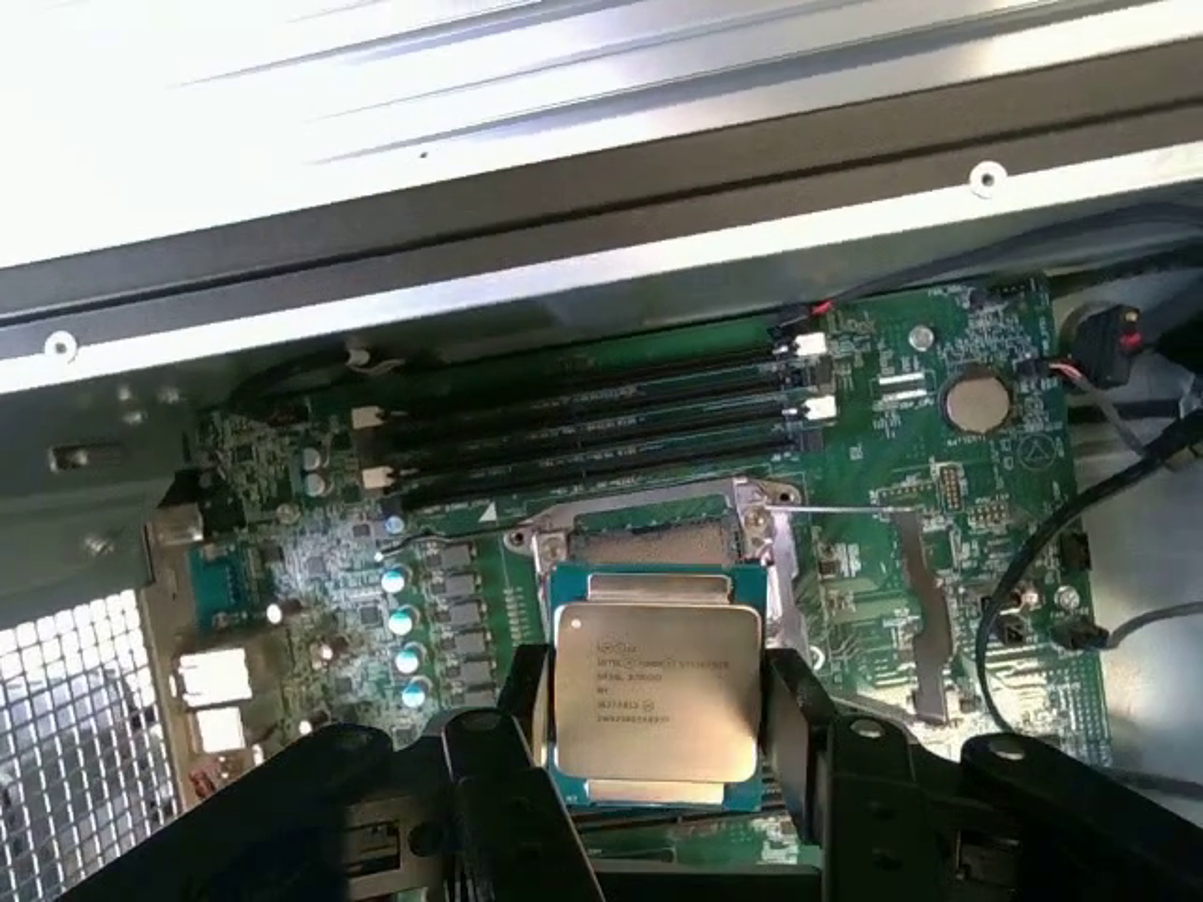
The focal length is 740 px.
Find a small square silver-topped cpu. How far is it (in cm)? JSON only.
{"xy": [658, 681], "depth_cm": 14.0}
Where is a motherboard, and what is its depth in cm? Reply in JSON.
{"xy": [874, 451], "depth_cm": 25.3}
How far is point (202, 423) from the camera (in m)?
0.270
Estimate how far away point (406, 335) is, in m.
0.225
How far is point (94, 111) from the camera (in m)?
0.290
